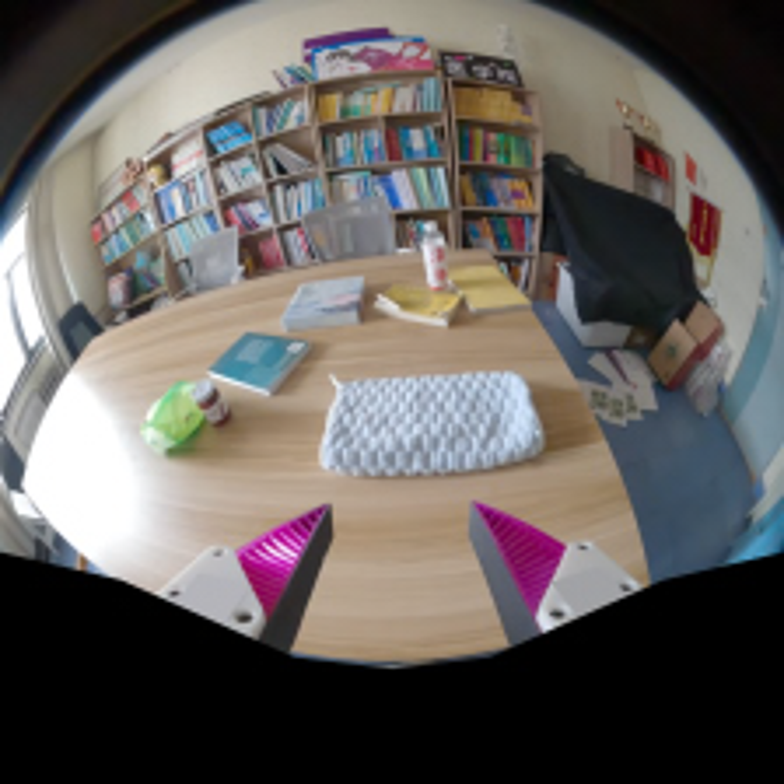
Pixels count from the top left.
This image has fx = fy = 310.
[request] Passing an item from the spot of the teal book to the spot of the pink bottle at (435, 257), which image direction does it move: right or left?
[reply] right
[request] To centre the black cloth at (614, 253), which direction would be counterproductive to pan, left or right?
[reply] left
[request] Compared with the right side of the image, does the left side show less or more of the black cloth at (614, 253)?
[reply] less
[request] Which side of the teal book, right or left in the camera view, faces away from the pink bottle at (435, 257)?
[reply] left
